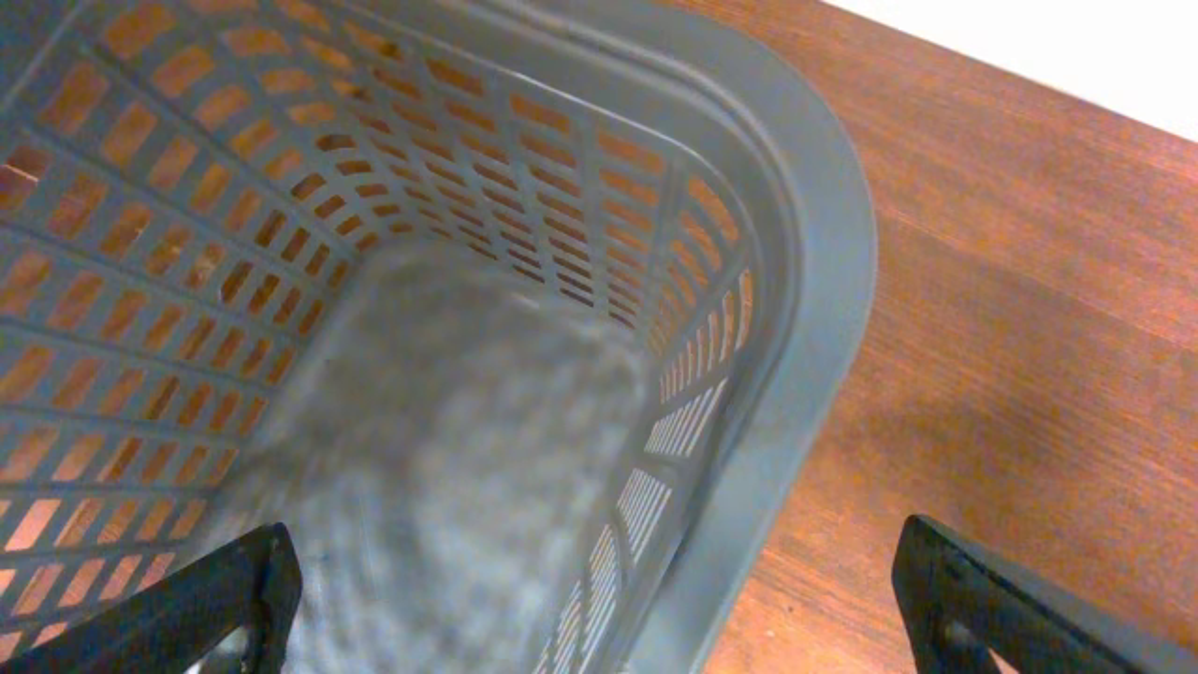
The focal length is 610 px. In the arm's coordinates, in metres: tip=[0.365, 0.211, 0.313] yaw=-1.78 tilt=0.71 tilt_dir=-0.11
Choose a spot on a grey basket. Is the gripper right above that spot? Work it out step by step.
Grey basket: at (248, 139)
Spot straight below the gripper: (641, 507)
Error right in the image ≈ -0.194 m
Error up in the image ≈ 0.181 m
Image right, in the arm's axes = (cos(yaw), sin(yaw)) = (cos(-1.78), sin(-1.78)) = (-0.208, -0.978)
Image up, in the arm's axes = (-sin(yaw), cos(yaw)) = (0.978, -0.208)
Move = error right · image right + error up · image up = -0.194 · (-0.208, -0.978) + 0.181 · (0.978, -0.208) = (0.217, 0.152) m
Goal = tip + move = (0.365, 0.211) + (0.217, 0.152) = (0.582, 0.363) m
Distance to move = √(0.217² + 0.152²) = 0.265 m
Lined up (within 0.02 m)? 0.265 ≥ 0.02, so no
